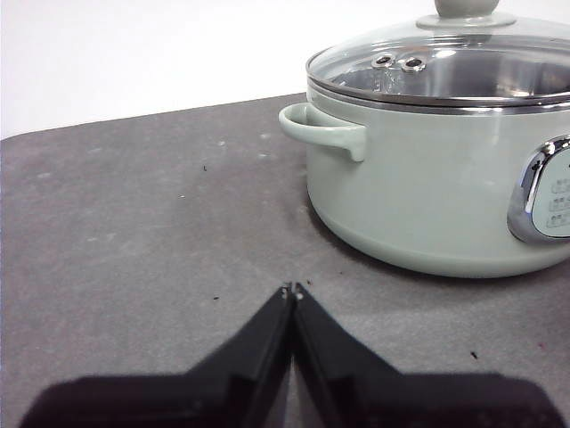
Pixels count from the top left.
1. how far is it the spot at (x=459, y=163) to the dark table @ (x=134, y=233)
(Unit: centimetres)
30.8
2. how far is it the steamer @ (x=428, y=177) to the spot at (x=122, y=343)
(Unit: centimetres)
23.3
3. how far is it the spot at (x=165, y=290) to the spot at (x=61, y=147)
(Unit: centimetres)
43.6
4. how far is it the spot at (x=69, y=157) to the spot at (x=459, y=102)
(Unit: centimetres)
55.9
